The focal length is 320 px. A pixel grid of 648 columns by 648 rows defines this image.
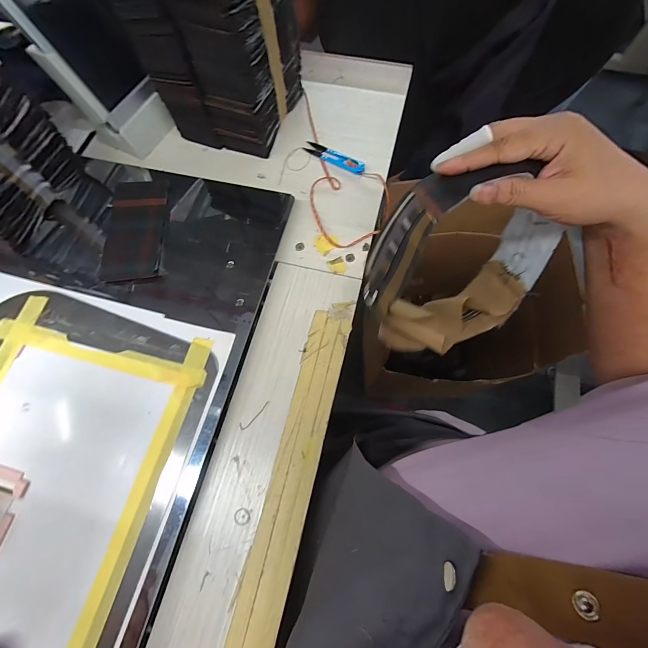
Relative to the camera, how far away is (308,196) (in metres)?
0.445

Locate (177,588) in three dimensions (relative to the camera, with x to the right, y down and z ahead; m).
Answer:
(-0.137, 0.248, 0.297)

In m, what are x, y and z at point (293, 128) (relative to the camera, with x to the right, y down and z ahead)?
(-0.047, -0.304, 0.493)

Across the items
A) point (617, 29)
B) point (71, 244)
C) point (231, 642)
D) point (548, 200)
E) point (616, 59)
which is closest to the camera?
point (548, 200)

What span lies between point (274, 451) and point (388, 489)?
0.138 m

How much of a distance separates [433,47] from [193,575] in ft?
2.893

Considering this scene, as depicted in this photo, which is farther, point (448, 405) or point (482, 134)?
point (448, 405)

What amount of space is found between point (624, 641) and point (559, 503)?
0.210 feet

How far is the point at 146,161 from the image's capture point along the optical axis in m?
0.468

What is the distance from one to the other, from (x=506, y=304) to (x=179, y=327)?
1.214 feet

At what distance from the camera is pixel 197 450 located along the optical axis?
321 millimetres

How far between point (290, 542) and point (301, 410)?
125 millimetres

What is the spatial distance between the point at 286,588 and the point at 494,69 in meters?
0.883

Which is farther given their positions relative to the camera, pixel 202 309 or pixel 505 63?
pixel 505 63

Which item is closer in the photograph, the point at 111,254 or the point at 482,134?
the point at 482,134

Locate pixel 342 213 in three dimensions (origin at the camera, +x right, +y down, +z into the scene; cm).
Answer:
(2.6, -15.4, 44.5)

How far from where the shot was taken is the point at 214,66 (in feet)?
1.217

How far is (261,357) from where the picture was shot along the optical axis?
1.226 feet

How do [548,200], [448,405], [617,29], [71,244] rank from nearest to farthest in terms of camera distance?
[548,200] < [71,244] < [617,29] < [448,405]

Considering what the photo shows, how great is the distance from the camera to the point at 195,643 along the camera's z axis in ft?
0.930

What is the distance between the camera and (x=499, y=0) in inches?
21.00

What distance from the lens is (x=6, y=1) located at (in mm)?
328

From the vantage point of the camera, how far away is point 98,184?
1.523ft
